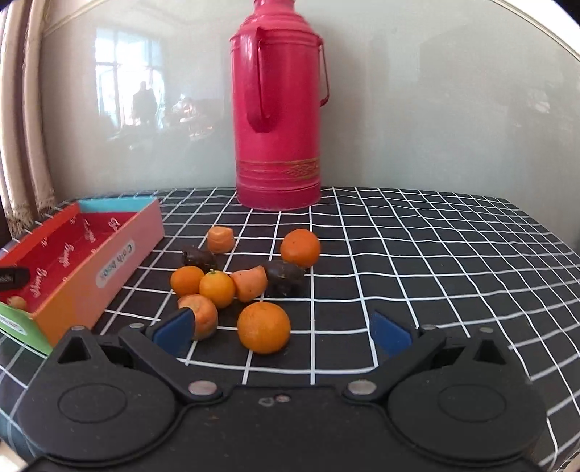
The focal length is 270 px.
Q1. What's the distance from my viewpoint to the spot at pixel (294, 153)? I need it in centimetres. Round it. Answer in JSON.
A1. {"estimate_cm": 38}

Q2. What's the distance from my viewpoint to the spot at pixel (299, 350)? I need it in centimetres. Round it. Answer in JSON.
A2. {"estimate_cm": 19}

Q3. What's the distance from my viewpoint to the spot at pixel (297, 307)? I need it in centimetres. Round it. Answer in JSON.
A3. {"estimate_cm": 23}

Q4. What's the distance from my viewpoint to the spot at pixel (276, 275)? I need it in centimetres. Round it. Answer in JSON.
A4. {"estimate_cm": 24}

